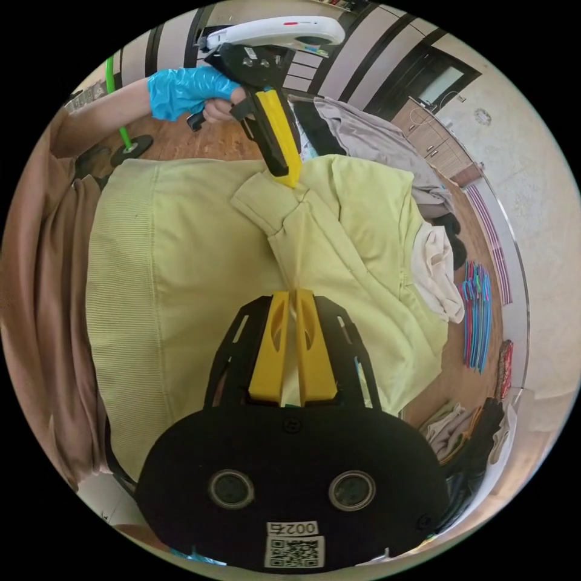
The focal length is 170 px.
1. Please report the distance between the lens and the spot at pixel x=160, y=198. A rough figure will do.
It's roughly 14 centimetres from the lens.
2. Depth reading at the spot at pixel x=411, y=389? A rough figure will do.
27 centimetres from the camera.
3. Distance of the spot at pixel x=391, y=210 from the lens? A rough figure will do.
It's roughly 36 centimetres from the lens.
4. Q: distance between the spot at pixel x=388, y=298 and the spot at pixel x=238, y=246? A rough figure will do.
About 26 centimetres.
5. Relative to the camera, is the spot at pixel x=388, y=298 nearer than the spot at pixel x=230, y=274? Answer yes or no.
no
6. Along the viewing direction, how far away is the spot at pixel x=238, y=246? A rough figure will do.
I'd say 18 centimetres.
